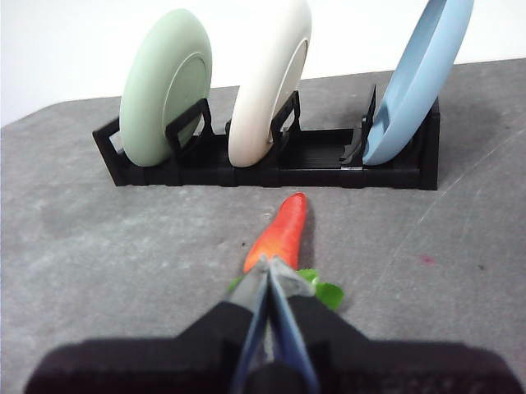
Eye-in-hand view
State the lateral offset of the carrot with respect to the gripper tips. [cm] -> 0.9 centimeters to the right
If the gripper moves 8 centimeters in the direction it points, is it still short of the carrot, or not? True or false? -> true
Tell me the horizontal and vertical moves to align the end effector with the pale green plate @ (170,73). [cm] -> 10.5 centimeters to the left, then 5.1 centimeters up
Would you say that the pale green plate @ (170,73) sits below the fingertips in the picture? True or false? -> false
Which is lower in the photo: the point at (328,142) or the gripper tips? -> the gripper tips
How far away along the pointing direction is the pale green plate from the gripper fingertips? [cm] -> 30.4 centimeters
